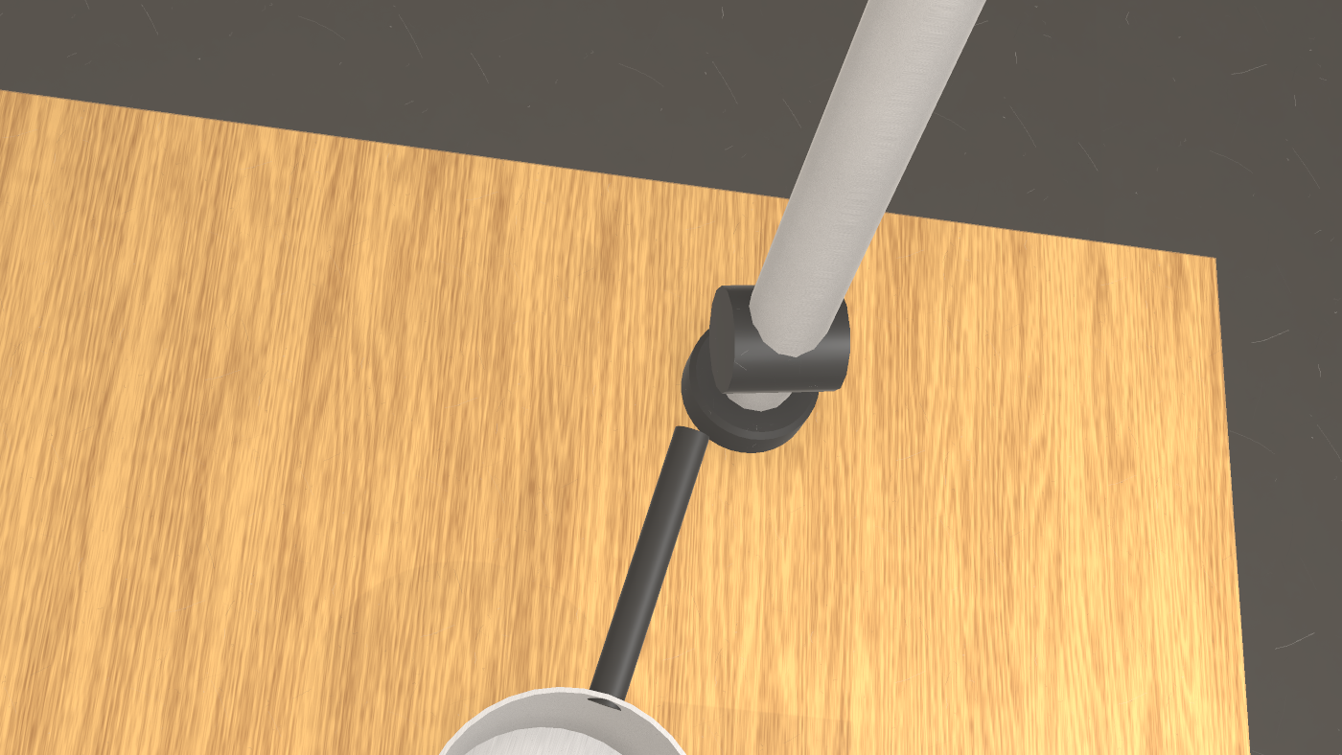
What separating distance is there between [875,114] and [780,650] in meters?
0.408

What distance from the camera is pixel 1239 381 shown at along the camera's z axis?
2.170 m

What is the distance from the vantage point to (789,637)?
47.49 inches

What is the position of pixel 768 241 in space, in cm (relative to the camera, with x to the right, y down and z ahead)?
(6.9, -9.7, 131.2)

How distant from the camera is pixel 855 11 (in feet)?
7.417

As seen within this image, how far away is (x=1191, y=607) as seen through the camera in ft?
4.165

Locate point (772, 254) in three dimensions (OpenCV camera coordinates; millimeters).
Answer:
(60, -73, 1090)

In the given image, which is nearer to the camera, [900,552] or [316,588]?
[316,588]

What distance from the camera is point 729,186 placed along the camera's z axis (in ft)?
7.008

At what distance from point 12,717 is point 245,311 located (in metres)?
0.295

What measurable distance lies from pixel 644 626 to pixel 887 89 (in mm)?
356

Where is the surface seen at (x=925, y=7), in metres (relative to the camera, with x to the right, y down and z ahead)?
(0.120, -0.175, 0.871)

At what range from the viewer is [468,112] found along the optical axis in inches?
82.93

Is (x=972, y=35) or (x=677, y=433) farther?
(x=972, y=35)

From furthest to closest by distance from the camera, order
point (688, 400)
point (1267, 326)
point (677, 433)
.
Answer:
1. point (1267, 326)
2. point (688, 400)
3. point (677, 433)

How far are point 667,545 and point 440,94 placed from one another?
112.8 cm

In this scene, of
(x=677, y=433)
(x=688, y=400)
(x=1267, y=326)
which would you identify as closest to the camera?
(x=677, y=433)

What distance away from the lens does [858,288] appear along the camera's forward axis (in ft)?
4.305

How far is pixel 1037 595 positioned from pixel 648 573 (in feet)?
1.014

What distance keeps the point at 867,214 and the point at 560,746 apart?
38.8 cm

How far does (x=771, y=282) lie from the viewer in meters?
1.098

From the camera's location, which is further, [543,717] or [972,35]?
[972,35]

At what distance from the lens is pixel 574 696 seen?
3.529ft
